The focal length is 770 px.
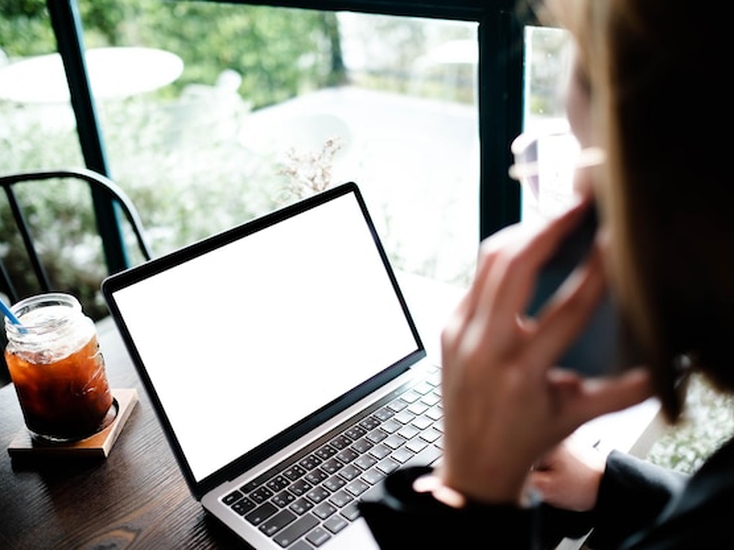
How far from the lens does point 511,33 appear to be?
1.24 m

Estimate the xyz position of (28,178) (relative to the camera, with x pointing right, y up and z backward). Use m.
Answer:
(-0.69, 0.20, -1.55)

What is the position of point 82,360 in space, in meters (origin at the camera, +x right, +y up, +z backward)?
(-0.36, -0.11, -0.96)

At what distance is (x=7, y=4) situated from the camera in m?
2.26

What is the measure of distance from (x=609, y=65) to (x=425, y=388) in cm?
64

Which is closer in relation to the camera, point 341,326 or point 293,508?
point 293,508

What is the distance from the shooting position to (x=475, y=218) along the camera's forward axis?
152cm

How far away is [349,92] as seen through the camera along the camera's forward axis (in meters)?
2.36

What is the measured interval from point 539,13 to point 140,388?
2.62 feet

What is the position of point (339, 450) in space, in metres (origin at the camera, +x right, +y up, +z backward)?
(-0.03, -0.21, -0.92)

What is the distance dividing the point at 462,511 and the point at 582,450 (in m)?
0.33

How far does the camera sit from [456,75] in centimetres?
178

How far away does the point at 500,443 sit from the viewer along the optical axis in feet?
1.96

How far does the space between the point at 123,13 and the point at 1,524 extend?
185 centimetres

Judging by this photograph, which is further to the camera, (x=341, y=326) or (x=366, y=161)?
(x=366, y=161)

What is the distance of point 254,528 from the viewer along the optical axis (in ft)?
2.66

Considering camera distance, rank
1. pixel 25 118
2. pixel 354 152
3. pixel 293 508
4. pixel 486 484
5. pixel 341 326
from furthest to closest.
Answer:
pixel 25 118, pixel 354 152, pixel 341 326, pixel 293 508, pixel 486 484

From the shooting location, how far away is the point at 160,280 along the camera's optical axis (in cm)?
87

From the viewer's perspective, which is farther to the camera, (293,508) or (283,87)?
(283,87)

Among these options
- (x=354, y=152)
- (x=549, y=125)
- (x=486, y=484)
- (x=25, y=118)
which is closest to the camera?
(x=486, y=484)

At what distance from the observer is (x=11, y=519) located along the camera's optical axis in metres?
0.87

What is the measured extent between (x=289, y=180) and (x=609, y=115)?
98 cm

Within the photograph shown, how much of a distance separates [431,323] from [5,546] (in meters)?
0.69
